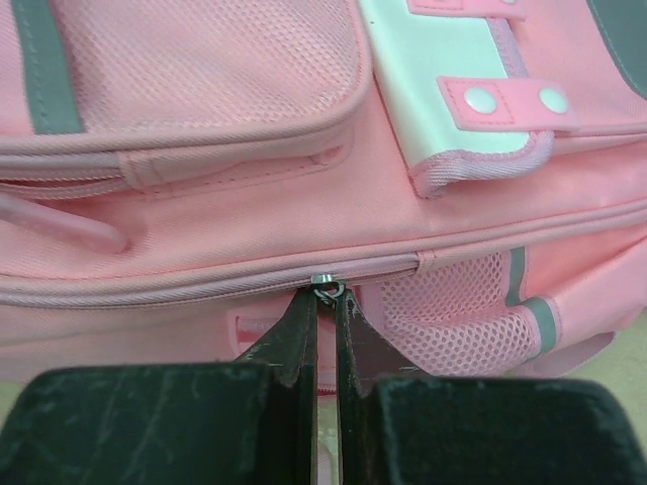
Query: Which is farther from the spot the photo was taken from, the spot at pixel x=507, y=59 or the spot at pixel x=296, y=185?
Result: spot at pixel x=507, y=59
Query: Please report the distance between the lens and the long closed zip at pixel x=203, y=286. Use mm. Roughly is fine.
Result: 116
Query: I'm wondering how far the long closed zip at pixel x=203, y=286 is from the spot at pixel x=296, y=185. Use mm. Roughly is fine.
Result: 42
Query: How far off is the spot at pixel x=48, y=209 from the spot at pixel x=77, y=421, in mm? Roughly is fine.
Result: 97
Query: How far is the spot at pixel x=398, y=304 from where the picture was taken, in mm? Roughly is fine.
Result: 146
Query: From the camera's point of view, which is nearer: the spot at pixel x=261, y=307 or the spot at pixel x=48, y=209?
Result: spot at pixel x=48, y=209
